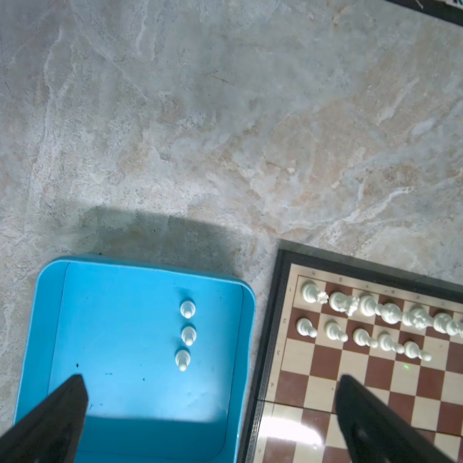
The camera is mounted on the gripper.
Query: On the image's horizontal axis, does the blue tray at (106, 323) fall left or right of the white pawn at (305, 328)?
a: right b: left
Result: b: left
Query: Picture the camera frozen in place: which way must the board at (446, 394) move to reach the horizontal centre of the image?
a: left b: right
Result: a: left
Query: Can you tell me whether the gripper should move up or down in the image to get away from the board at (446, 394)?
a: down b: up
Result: b: up
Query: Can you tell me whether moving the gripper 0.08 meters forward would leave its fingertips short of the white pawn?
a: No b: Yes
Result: b: Yes
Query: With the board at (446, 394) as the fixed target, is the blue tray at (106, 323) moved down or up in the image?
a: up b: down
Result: b: down
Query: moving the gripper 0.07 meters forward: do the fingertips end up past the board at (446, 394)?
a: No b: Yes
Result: a: No
